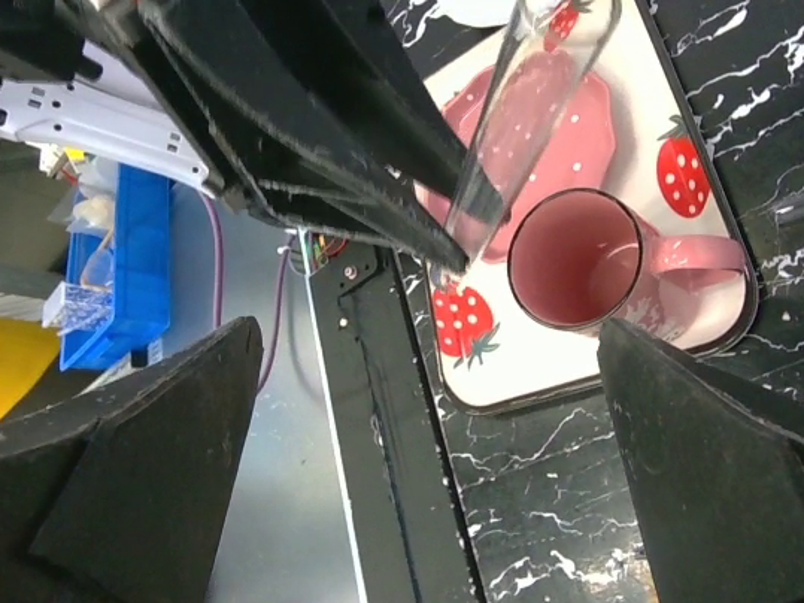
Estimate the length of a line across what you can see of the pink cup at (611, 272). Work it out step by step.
True size ≈ 13.4 cm
Edges: (514, 237), (697, 303)
Size in the image = √((697 - 514)² + (303 - 237)²) = 195 px
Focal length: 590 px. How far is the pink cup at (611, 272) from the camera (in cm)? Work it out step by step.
Depth = focal length × true size / size in the image = 590 × 13.4 / 195 = 40.5 cm
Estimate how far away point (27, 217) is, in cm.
222.8
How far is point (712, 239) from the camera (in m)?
0.308
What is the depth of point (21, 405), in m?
1.610
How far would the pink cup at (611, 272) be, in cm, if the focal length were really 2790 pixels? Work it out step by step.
Depth = focal length × true size / size in the image = 2790 × 13.4 / 195 = 191.7 cm
